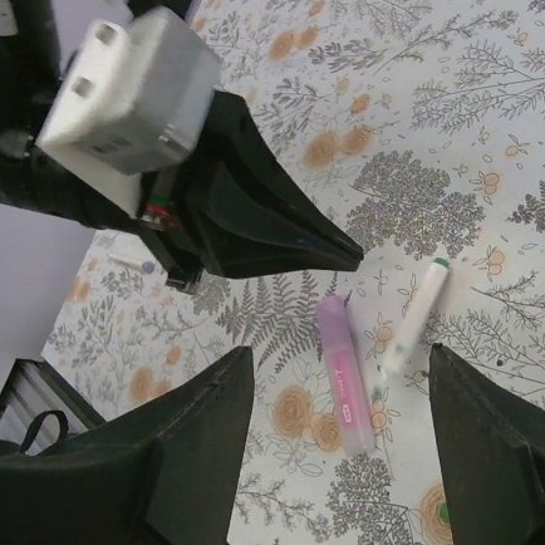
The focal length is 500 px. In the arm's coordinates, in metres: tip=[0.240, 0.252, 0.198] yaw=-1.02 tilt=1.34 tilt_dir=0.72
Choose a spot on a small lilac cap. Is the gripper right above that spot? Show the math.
Small lilac cap: pixel (333, 315)
Spot straight below the gripper: (523, 430)
Offset right in the image ≈ -0.122 m
Offset up in the image ≈ 0.091 m
Image right, in the arm's axes = (cos(yaw), sin(yaw)) = (cos(-1.02), sin(-1.02)) = (0.523, -0.852)
Image up, in the arm's axes = (-sin(yaw), cos(yaw)) = (0.852, 0.523)
Move = offset right × image right + offset up × image up = -0.122 × (0.523, -0.852) + 0.091 × (0.852, 0.523) = (0.014, 0.152) m
Target = tip + move = (0.240, 0.252) + (0.014, 0.152) = (0.254, 0.404) m
Distance to move = √(0.014² + 0.152²) = 0.153 m
Lined up (within 0.02 m)? 0.153 ≥ 0.02, so no
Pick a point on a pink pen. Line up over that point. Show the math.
Pink pen: pixel (352, 410)
Spot straight below the gripper: (523, 430)
Offset right in the image ≈ -0.109 m
Offset up in the image ≈ 0.021 m
Image right, in the arm's axes = (cos(yaw), sin(yaw)) = (cos(-1.02), sin(-1.02)) = (0.523, -0.852)
Image up, in the arm's axes = (-sin(yaw), cos(yaw)) = (0.852, 0.523)
Move = offset right × image right + offset up × image up = -0.109 × (0.523, -0.852) + 0.021 × (0.852, 0.523) = (-0.039, 0.104) m
Target = tip + move = (0.240, 0.252) + (-0.039, 0.104) = (0.201, 0.356) m
Distance to move = √((-0.039)² + 0.104²) = 0.111 m
Lined up already (within 0.02 m)? 0.111 ≥ 0.02, so no
